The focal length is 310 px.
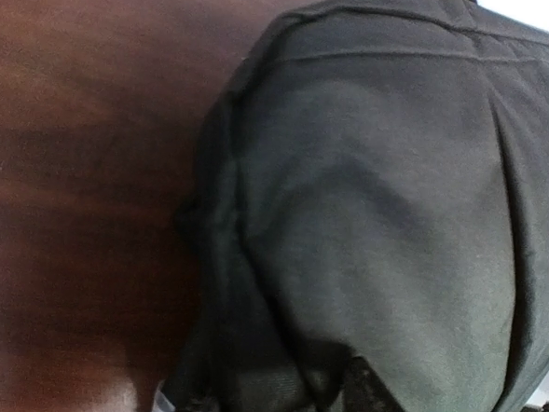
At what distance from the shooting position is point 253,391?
3.23 inches

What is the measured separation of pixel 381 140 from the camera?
0.117m

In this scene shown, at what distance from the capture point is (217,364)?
83 mm

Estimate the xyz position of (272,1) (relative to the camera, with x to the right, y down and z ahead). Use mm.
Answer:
(-2, -121, 160)

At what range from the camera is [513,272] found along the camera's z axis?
13.0 centimetres

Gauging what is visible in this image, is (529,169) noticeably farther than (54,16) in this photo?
Yes

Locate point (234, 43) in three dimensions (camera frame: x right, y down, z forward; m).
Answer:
(-0.021, -0.083, 0.145)

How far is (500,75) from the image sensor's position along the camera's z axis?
14.5 cm

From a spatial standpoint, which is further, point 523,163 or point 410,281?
point 523,163

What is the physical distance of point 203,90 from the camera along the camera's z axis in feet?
0.445

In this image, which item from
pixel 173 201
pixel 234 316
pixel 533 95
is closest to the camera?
pixel 234 316

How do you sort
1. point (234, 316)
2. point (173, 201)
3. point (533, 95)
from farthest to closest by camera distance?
point (533, 95) → point (173, 201) → point (234, 316)

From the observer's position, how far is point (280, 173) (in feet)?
0.357

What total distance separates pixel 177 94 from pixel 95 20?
54 millimetres

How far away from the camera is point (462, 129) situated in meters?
0.130

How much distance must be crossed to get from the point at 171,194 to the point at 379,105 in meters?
0.094

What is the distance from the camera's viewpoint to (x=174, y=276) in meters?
0.124

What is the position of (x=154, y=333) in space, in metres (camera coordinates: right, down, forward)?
(-0.050, 0.053, 0.117)

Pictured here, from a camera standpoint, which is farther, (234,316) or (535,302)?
(535,302)

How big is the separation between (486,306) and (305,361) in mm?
97

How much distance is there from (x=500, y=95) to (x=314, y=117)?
0.404ft

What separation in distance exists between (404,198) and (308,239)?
0.042 m

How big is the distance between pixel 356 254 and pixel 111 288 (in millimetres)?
94
